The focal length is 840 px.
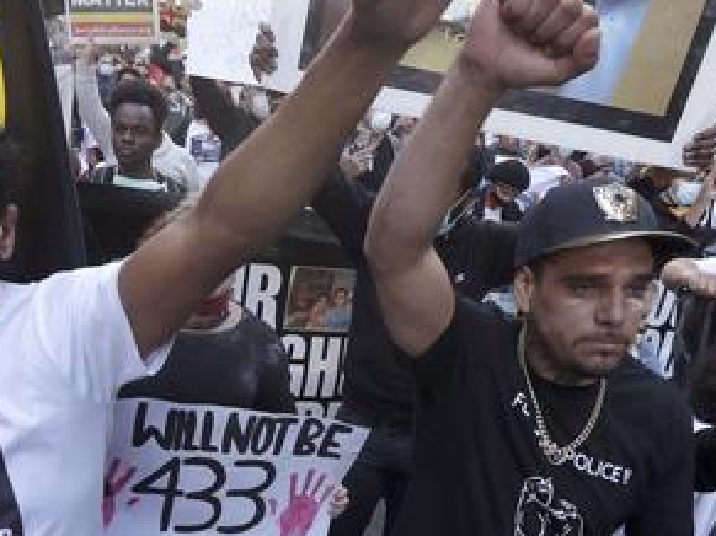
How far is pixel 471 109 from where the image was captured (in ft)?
4.90

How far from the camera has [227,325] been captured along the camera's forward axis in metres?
2.67

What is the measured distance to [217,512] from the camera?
2379 mm

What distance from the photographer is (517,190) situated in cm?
559

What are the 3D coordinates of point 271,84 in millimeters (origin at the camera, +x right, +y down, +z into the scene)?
(-225, -479, 2186)

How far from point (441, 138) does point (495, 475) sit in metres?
0.74

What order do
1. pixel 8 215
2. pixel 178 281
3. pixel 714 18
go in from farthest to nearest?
pixel 714 18, pixel 8 215, pixel 178 281

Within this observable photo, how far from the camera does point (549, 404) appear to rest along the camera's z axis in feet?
5.94

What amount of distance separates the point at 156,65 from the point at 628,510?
12332 mm

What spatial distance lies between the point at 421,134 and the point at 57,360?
0.78m

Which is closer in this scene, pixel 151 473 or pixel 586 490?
pixel 586 490

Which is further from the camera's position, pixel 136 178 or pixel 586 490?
pixel 136 178

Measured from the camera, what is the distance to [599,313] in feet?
5.61

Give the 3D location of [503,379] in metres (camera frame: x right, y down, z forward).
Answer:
(0.31, 0.24, 1.82)

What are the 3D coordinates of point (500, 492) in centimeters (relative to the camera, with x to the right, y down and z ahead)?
(31, 48, 180)

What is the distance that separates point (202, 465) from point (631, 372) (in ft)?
3.82

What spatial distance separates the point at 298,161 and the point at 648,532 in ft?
4.02

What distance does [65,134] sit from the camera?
7.38 ft

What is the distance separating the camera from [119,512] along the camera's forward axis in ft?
7.59

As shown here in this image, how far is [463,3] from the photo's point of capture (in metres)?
2.15

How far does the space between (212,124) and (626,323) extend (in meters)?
2.89

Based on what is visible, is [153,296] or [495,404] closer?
[153,296]

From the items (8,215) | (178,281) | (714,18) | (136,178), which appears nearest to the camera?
(178,281)
